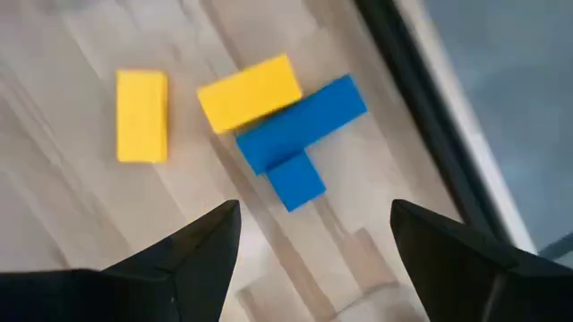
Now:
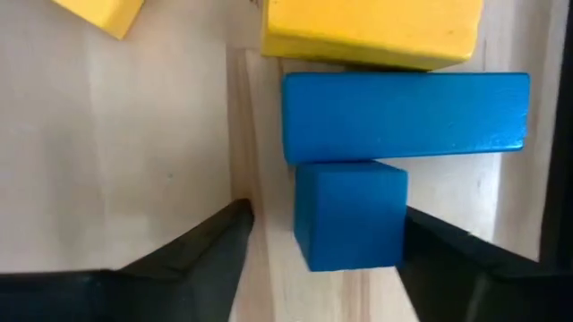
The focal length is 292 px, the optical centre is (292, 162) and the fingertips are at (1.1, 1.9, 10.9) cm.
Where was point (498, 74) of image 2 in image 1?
[331, 85]
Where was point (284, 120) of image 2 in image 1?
[245, 159]
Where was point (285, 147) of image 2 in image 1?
[252, 170]
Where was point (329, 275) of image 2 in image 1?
[307, 210]
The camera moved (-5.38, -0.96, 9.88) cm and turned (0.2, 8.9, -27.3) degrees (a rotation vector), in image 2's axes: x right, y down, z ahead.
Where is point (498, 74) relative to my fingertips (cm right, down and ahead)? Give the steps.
Match in image 1: (331, 85)
Lens distortion: small
Without the rotation = (331, 85) rotated by (-0.2, -8.9, 27.3) degrees = (317, 103)
Shift in x = 317 − 498 = -181 px
Pixels from centre = 317 − 292 = 25 px
Depth = (focal length × move right − pixels from centre × move ahead) ÷ shift = (292 × (-5.38) − 25 × 9.88) ÷ (-181) = (-1570.96 − 247) ÷ (-181) = -1817.96 ÷ (-181) = 10.0 cm
Right of the camera = (x − centre x) × depth ÷ focal length = (498 − 292) × 10.0 ÷ 292 = 7.1 cm
Down from the camera = (y − centre y) × depth ÷ focal length = (74 − 162) × 10.0 ÷ 292 = -3.0 cm
From the fingertips = (right, down, depth) − fingertips = (7.1, -3.0, 10.0) − (1.1, 1.9, 10.9) = (6.0, -4.9, -0.9) cm
Would the fingertips close on that exact spot? no
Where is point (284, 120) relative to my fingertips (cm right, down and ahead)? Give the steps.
Match in image 1: (245, 159)
Lens distortion: small
Without the rotation = (245, 159) rotated by (-0.2, -8.9, 27.3) degrees = (205, 127)
Shift in x = 205 − 284 = -79 px
Pixels from centre = 205 − 292 = -87 px
Depth = (focal length × move right − pixels from centre × move ahead) ÷ shift = (292 × (-5.38) − (-87) × 9.88) ÷ (-79) = (-1570.96 − (-859.56)) ÷ (-79) = -711.4 ÷ (-79) = 9.0 cm
Right of the camera = (x − centre x) × depth ÷ focal length = (284 − 292) × 9.0 ÷ 292 = -0.2 cm
Down from the camera = (y − centre y) × depth ÷ focal length = (120 − 162) × 9.0 ÷ 292 = -1.3 cm
From the fingertips = (right, down, depth) − fingertips = (-0.2, -1.3, 9.0) − (1.1, 1.9, 10.9) = (-1.3, -3.2, -1.9) cm
Would the fingertips close on that exact spot? no
